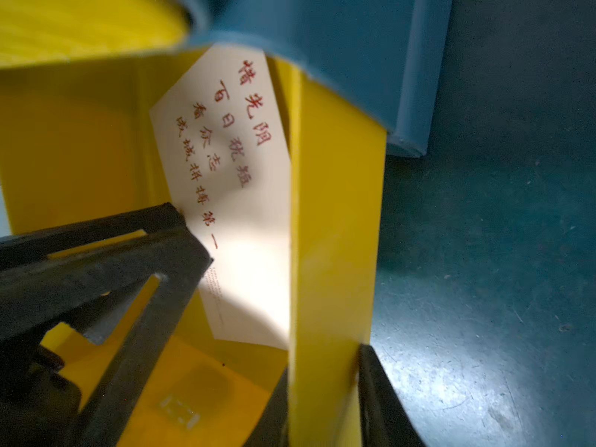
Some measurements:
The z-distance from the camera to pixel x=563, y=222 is 12.2 cm.
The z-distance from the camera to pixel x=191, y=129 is 15.1 cm.
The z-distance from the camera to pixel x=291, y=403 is 6.4 cm.
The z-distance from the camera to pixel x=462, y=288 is 15.3 cm.
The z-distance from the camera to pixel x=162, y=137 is 17.0 cm.
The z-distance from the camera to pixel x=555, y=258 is 12.6 cm.
